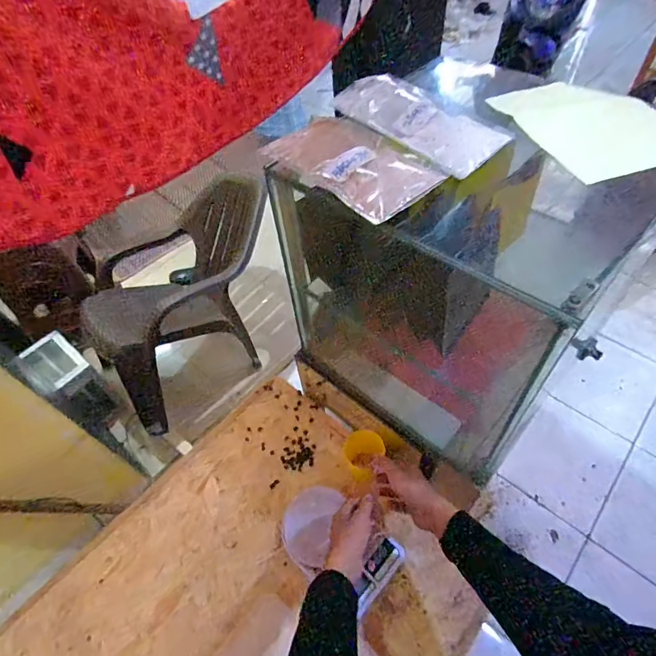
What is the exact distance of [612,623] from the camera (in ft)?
1.306

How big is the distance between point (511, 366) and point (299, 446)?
42.6 cm

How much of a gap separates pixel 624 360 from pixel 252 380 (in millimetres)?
1487

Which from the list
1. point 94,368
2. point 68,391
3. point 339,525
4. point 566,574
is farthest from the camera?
point 94,368

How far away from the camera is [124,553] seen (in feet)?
2.472

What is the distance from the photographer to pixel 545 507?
139.5 centimetres

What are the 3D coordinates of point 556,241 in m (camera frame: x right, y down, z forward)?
(0.361, -0.137, 0.672)

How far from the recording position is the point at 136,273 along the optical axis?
6.977 feet

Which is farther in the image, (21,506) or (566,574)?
(566,574)

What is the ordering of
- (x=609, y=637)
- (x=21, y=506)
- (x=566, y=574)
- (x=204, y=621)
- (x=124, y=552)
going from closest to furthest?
(x=609, y=637), (x=204, y=621), (x=124, y=552), (x=21, y=506), (x=566, y=574)

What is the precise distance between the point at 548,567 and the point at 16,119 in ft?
5.652

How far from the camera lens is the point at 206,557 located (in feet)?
2.425

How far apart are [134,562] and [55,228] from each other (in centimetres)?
63.0

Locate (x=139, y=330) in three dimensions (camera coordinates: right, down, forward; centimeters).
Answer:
(-61.0, 0.8, 137.2)

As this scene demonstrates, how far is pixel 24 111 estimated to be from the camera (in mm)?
700

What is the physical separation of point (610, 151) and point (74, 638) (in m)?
1.115

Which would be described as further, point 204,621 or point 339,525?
point 204,621

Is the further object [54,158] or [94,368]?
[94,368]

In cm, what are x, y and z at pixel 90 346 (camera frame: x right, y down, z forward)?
(-90.9, 7.2, 162.2)

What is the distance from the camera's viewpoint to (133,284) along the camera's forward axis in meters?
2.126

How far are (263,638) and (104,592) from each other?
0.933 ft

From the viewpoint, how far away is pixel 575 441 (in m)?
1.508

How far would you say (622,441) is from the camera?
1.523 m
